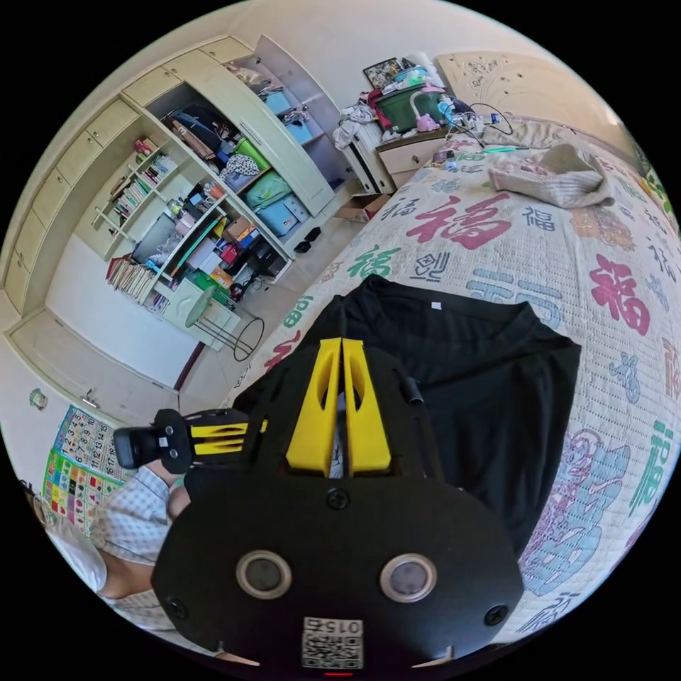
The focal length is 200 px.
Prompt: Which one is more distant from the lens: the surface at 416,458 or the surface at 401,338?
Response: the surface at 401,338

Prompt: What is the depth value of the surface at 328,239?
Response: approximately 154.0 centimeters

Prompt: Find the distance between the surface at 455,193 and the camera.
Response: approximately 33.1 centimeters

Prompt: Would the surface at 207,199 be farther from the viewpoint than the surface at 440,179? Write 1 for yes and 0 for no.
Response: 1

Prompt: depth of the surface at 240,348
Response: approximately 144.8 centimeters

